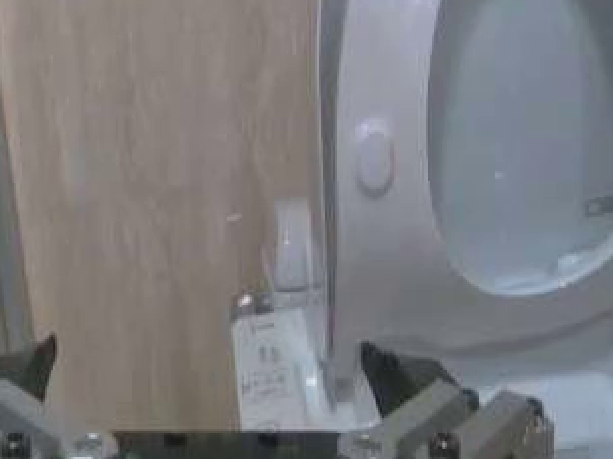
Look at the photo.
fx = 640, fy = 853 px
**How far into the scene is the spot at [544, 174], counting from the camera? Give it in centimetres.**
I'd say 71.4 cm.

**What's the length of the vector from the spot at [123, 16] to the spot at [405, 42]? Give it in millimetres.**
It's about 443 mm.

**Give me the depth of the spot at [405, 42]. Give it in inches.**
Somewhere near 24.8 in.

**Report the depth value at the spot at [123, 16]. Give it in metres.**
The camera is 0.879 m from the spot at [123, 16].

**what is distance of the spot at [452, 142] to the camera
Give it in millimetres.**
Roughly 695 mm.

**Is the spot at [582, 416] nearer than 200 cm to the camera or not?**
yes

